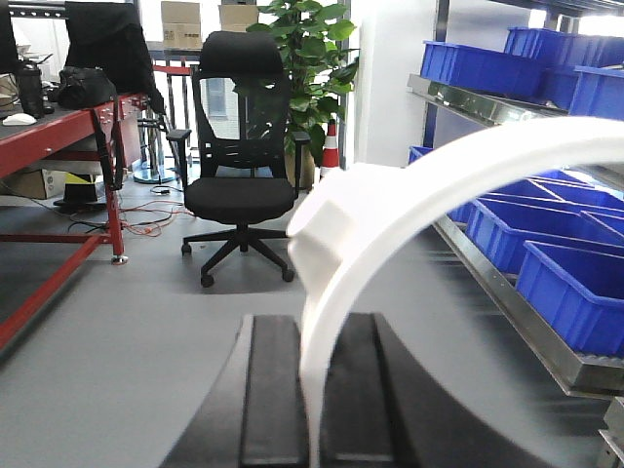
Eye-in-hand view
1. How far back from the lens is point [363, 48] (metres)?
3.0m.
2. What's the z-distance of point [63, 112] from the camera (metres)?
2.0m.
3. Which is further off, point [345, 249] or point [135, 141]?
Point [135, 141].
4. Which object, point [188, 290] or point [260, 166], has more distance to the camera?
Point [260, 166].
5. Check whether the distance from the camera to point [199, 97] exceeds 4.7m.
No.
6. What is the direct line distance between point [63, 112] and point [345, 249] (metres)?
2.2m.
